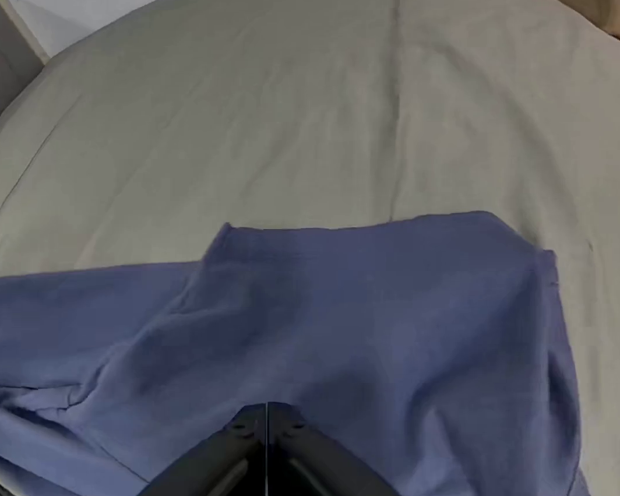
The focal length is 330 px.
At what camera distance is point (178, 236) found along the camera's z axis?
222 mm

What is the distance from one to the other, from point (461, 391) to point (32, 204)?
44.3 cm

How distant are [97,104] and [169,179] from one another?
0.930 feet

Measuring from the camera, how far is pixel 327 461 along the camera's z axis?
67 mm

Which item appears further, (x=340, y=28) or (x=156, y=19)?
(x=156, y=19)

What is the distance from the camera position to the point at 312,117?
265 millimetres

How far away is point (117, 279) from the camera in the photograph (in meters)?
0.206

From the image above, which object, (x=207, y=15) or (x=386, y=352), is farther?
(x=207, y=15)

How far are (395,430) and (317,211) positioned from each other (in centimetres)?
13.6

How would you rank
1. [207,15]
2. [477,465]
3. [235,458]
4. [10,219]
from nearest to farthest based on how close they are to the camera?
1. [235,458]
2. [477,465]
3. [10,219]
4. [207,15]

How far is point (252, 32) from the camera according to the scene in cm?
40.1

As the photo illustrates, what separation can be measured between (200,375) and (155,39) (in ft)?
2.026

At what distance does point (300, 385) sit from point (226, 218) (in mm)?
126

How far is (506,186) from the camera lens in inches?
7.86

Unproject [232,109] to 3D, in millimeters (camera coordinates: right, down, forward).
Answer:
(-70, -134, 294)

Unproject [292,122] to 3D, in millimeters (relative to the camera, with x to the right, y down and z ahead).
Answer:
(-12, -105, 266)

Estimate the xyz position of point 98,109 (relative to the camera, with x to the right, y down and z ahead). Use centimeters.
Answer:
(-29.1, -20.5, 38.0)

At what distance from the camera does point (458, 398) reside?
0.135 meters

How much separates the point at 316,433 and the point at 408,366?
80 mm

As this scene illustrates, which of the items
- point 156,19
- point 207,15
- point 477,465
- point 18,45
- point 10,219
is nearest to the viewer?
point 477,465

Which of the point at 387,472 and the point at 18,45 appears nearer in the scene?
the point at 387,472

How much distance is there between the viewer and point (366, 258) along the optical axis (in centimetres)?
18.3

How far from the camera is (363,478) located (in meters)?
0.062
